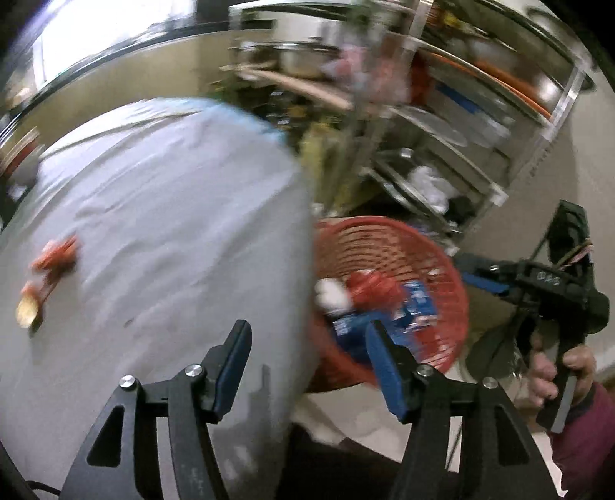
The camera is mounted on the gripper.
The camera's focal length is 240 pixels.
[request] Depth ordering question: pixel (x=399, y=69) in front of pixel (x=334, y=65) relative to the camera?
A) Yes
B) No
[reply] A
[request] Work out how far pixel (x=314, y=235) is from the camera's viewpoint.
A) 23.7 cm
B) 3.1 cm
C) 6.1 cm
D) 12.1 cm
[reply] A
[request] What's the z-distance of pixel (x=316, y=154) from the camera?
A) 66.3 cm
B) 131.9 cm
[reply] A
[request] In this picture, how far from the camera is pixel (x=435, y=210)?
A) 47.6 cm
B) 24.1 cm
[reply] A
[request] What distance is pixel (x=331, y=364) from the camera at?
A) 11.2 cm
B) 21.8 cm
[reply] B
